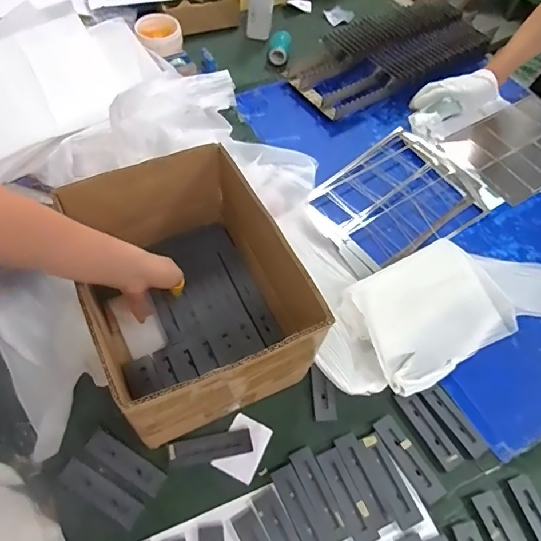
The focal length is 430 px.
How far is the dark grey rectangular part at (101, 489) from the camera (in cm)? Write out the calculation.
Opposite edges: (64, 468), (137, 518)
Physical size ~ 10.9 cm
Size in the image = sqrt((137 - 64)**2 + (518 - 468)**2) = 88 px
Depth = focal length * physical size / size in the image = 430 * 10.9 / 88 = 53.3 cm
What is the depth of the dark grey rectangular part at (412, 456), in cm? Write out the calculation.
Opposite edges: (381, 418), (437, 500)
Physical size ~ 13.0 cm
Size in the image = sqrt((437 - 381)**2 + (500 - 418)**2) = 99 px
Depth = focal length * physical size / size in the image = 430 * 13.0 / 99 = 56.5 cm
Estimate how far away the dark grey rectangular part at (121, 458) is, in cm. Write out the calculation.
Opposite edges: (90, 438), (160, 487)
Physical size ~ 10.9 cm
Size in the image = sqrt((160 - 90)**2 + (487 - 438)**2) = 85 px
Depth = focal length * physical size / size in the image = 430 * 10.9 / 85 = 55.1 cm
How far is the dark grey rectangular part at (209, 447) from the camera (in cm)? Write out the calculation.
Opposite edges: (168, 457), (251, 439)
Physical size ~ 11.0 cm
Size in the image = sqrt((251 - 168)**2 + (457 - 439)**2) = 85 px
Depth = focal length * physical size / size in the image = 430 * 11.0 / 85 = 55.6 cm
